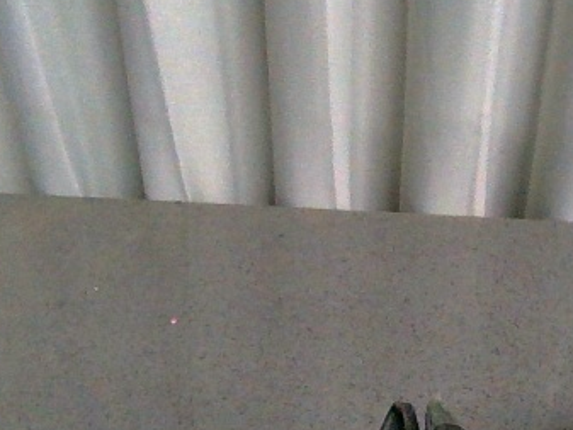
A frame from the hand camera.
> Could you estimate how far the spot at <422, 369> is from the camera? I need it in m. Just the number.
0.476
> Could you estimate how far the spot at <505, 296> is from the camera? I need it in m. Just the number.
0.559
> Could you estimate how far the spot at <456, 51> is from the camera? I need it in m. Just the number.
0.611
